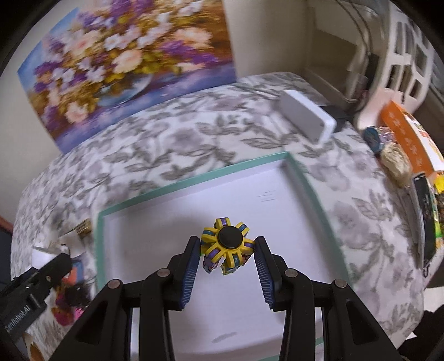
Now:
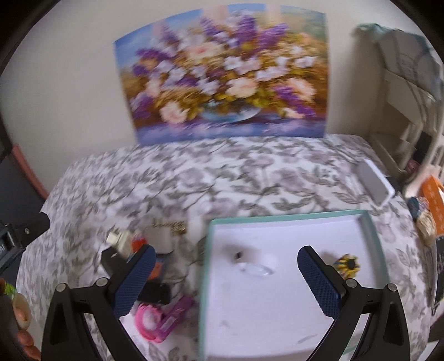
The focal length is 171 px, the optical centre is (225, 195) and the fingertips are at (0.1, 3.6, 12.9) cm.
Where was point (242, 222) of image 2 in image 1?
[124, 207]
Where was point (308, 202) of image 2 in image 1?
[206, 160]
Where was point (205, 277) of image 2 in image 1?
[99, 275]
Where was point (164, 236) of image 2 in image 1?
[75, 239]
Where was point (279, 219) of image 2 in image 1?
[163, 192]
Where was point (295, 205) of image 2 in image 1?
[189, 168]
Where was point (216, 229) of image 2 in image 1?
[105, 221]
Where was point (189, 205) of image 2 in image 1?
[92, 201]
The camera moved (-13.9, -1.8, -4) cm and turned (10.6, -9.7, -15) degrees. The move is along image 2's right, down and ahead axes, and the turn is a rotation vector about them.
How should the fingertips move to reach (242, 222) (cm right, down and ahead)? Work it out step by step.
Same point in image 1: (124, 207)
Lens distortion: too large to triangulate
Depth by eye ~ 27.3 cm
Right of the camera = (x - centre x) * depth / focal length = (242 - 225) * 27.3 / 171 = 2.7 cm
Down from the camera = (y - centre y) * depth / focal length = (222 - 195) * 27.3 / 171 = 4.3 cm
From the fingertips = (right, down, depth) - fingertips = (2.7, 4.3, 27.3) - (0.1, 3.6, 12.9) = (2.6, 0.7, 14.4) cm
Would closing now pinch that exact spot? no
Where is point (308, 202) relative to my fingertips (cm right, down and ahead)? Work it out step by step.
Same point in image 1: (206, 160)
Lens distortion: too large to triangulate
Depth by eye ~ 30.5 cm
Right of the camera ~ 16.3 cm
Down from the camera ~ 1.3 cm
From the fingertips = (right, down, depth) - fingertips = (16.3, 1.3, 30.5) - (0.1, 3.6, 12.9) = (16.2, -2.3, 17.6) cm
Would closing now pinch that exact spot? no
